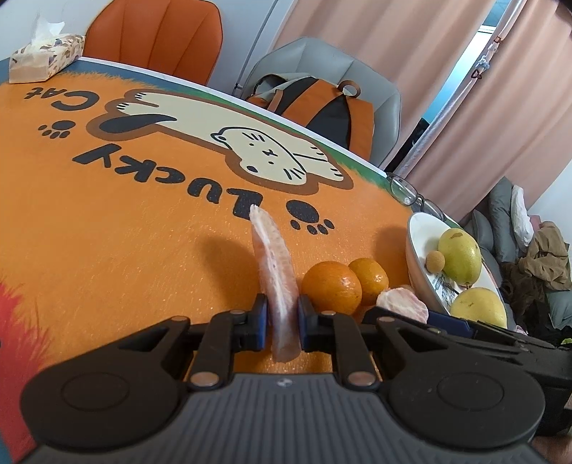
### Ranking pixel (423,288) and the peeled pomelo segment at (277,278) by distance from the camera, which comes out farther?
Pixel (423,288)

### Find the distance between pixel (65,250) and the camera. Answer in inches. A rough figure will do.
Approximately 5 inches

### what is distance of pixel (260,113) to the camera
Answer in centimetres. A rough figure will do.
Approximately 40 centimetres

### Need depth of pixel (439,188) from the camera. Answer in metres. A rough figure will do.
Approximately 1.63 metres

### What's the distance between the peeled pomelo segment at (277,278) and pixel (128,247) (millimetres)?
Approximately 101 millimetres

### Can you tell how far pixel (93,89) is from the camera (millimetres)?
Approximately 258 millimetres

